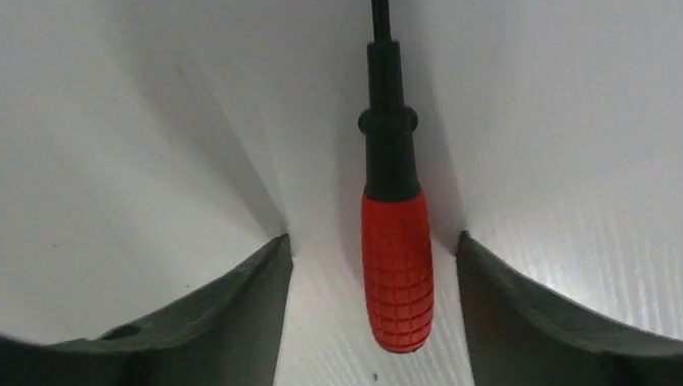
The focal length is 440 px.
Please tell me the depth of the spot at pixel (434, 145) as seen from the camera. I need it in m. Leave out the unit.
0.132
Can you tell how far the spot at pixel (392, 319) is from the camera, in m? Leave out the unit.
0.138
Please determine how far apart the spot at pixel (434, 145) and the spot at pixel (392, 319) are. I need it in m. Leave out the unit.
0.056
